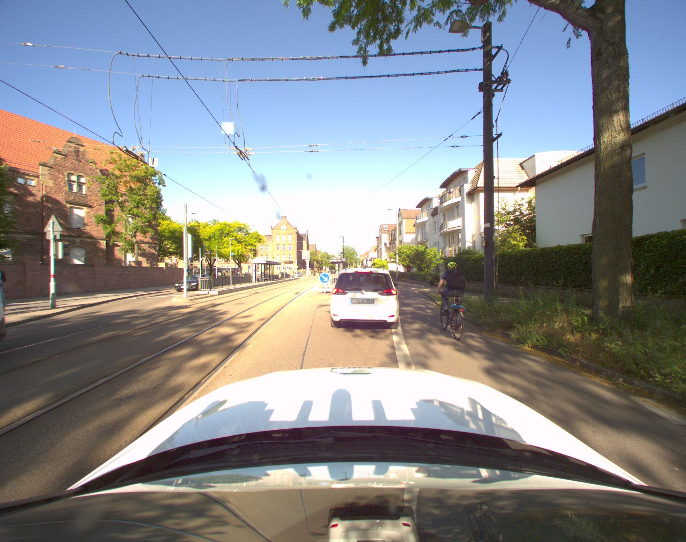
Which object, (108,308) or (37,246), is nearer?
(108,308)

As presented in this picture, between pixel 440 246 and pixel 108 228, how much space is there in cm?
3907

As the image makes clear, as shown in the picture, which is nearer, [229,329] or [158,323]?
[229,329]

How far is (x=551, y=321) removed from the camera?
16.4ft

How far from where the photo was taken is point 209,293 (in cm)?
1748

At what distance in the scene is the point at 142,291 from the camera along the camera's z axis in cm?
2204

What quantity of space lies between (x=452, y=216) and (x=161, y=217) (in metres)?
35.7

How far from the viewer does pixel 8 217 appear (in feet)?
54.6

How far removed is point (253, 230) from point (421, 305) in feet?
175

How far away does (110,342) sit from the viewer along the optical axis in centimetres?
596

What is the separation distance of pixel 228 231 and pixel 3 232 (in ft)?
126

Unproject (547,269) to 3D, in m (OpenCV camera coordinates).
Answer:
(7.70, -0.02, 9.88)

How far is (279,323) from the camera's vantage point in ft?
25.3

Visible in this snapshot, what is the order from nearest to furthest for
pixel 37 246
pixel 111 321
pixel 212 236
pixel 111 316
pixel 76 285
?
pixel 111 321, pixel 111 316, pixel 76 285, pixel 37 246, pixel 212 236

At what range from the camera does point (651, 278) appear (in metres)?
6.69

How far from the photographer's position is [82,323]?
826 cm

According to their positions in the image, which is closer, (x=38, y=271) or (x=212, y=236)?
(x=38, y=271)

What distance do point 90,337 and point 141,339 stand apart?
1570 mm

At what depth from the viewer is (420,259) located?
28.1m

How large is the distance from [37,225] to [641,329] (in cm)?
4632

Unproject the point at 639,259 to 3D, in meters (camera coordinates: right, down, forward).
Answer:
(7.80, -0.26, 6.87)

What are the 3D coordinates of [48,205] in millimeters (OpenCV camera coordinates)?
(-33396, -7043, 28652)

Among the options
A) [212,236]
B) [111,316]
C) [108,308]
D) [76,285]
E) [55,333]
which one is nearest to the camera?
[55,333]
